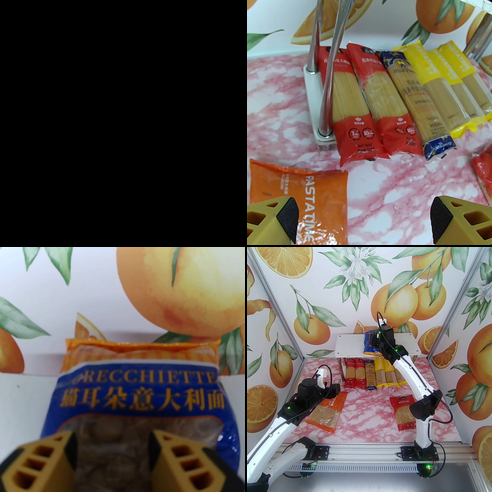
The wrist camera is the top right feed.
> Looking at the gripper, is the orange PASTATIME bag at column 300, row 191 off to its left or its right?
left
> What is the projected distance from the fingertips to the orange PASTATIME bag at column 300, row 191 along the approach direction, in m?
approx. 0.138 meters
